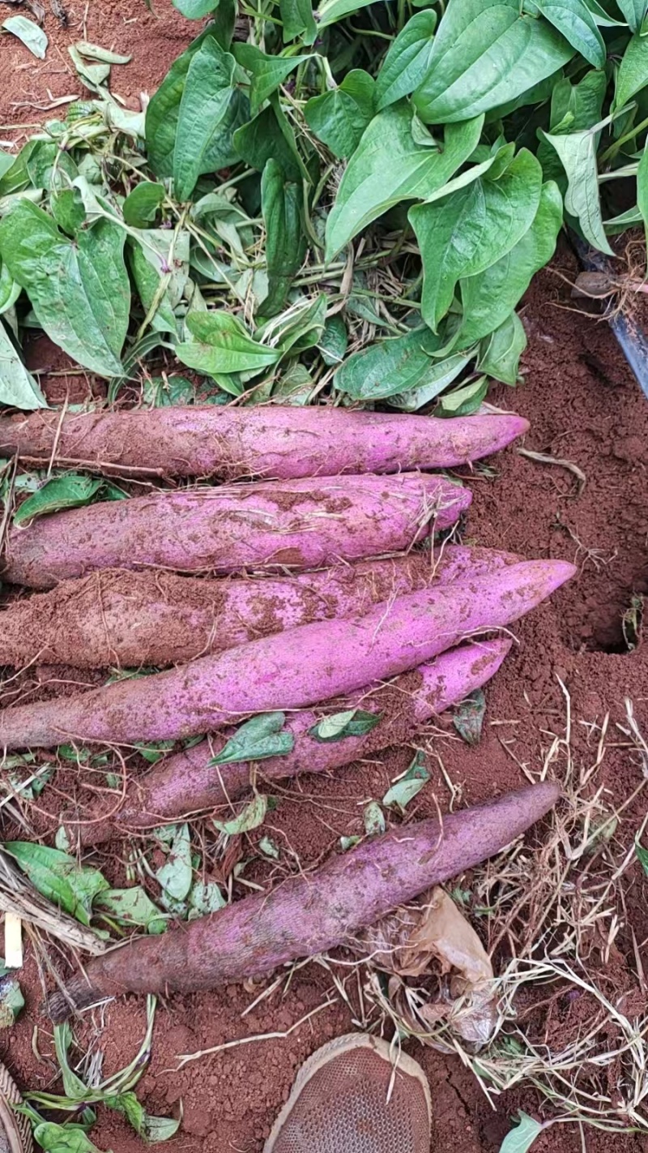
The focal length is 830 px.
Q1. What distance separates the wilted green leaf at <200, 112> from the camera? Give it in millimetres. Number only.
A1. 582

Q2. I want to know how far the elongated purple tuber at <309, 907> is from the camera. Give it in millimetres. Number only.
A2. 553

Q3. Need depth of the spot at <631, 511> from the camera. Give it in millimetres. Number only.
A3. 676

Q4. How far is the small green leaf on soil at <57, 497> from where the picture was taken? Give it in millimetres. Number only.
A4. 601

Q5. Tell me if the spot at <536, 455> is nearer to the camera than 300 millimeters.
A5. no

